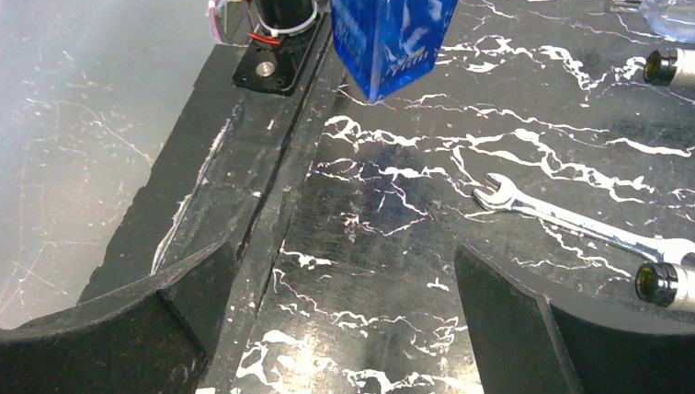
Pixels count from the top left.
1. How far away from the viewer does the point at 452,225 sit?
32.7cm
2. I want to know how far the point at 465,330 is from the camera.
29.0cm
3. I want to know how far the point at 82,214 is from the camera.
37.5cm
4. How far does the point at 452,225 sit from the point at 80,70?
45.9cm
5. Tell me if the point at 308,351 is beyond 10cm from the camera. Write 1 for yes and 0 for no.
1
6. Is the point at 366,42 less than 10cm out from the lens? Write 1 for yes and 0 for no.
0
